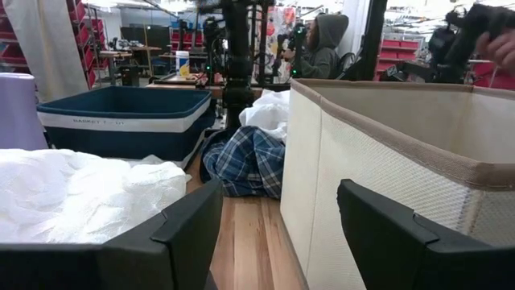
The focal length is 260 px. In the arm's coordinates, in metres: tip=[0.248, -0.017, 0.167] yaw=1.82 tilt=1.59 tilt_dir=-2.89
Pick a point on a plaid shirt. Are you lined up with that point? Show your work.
Plaid shirt: at (242, 155)
Where the gripper would land if lowered vertically: below the picture
Error right in the picture ≈ -0.036 m
Error up in the picture ≈ 0.294 m
Picture right, in the arm's axes = (cos(yaw), sin(yaw)) = (cos(1.82), sin(1.82)) = (-0.247, 0.969)
Picture up, in the arm's axes = (-sin(yaw), cos(yaw)) = (-0.969, -0.247)
Move = error right × picture right + error up × picture up = -0.036 × (-0.247, 0.969) + 0.294 × (-0.969, -0.247) = (-0.276, -0.108) m
Target = tip + move = (0.248, -0.017) + (-0.276, -0.108) = (-0.028, -0.125) m
Length of the move = √((-0.276)² + (-0.108)²) = 0.296 m
Lined up (within 0.02 m)? 0.296 ≥ 0.02, so no
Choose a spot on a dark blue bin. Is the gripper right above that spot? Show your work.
Dark blue bin: at (115, 122)
Where the gripper would land if lowered vertically: below the picture
Error right in the picture ≈ -0.260 m
Error up in the picture ≈ 0.338 m
Picture right, in the arm's axes = (cos(yaw), sin(yaw)) = (cos(1.82), sin(1.82)) = (-0.247, 0.969)
Picture up, in the arm's axes = (-sin(yaw), cos(yaw)) = (-0.969, -0.247)
Move = error right × picture right + error up × picture up = -0.260 × (-0.247, 0.969) + 0.338 × (-0.969, -0.247) = (-0.263, -0.335) m
Target = tip + move = (0.248, -0.017) + (-0.263, -0.335) = (-0.015, -0.352) m
Length of the move = √((-0.263)² + (-0.335)²) = 0.426 m
Lined up (within 0.02 m)? 0.426 ≥ 0.02, so no
